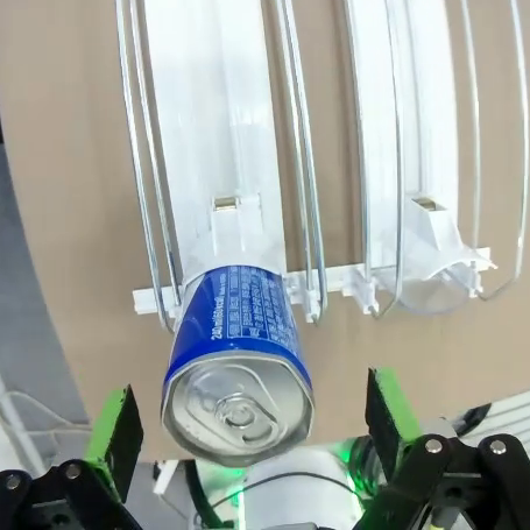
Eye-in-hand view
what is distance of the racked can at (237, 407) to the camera 5.2 inches
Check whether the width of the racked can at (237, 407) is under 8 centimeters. yes
